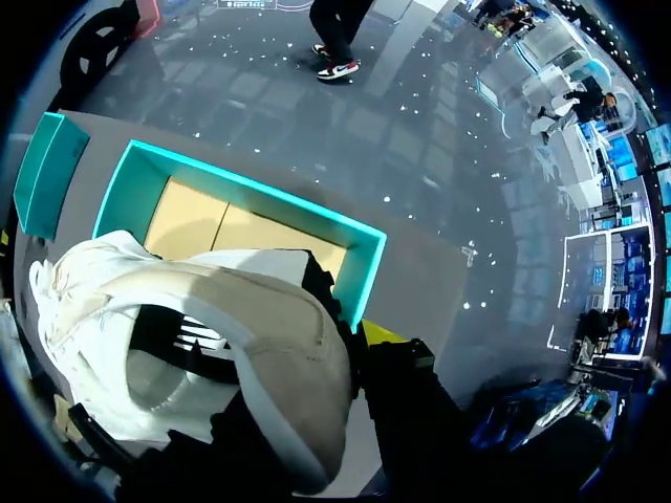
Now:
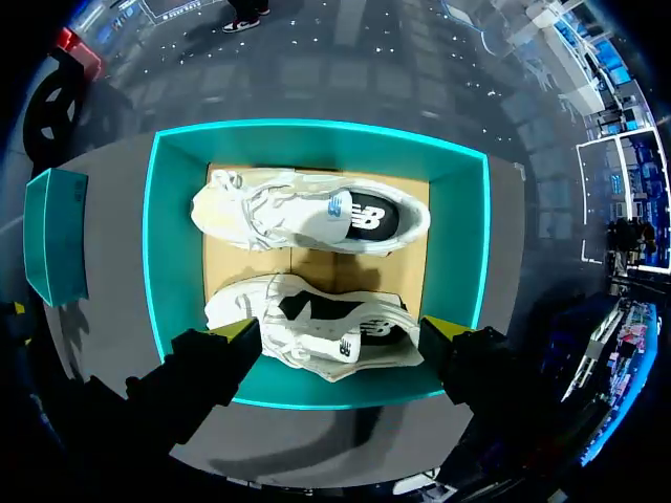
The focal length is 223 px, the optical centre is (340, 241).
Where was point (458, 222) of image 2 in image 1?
[348, 292]
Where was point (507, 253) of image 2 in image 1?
[427, 334]
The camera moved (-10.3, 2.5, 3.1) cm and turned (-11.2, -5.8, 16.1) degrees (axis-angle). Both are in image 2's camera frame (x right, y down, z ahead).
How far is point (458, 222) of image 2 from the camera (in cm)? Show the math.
Same point in image 1: (348, 292)
Lens distortion: too large to triangulate
Estimated depth: about 25.8 cm
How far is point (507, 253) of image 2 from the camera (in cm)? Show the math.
Same point in image 1: (427, 334)
Lens distortion: too large to triangulate
Estimated depth: about 37.5 cm
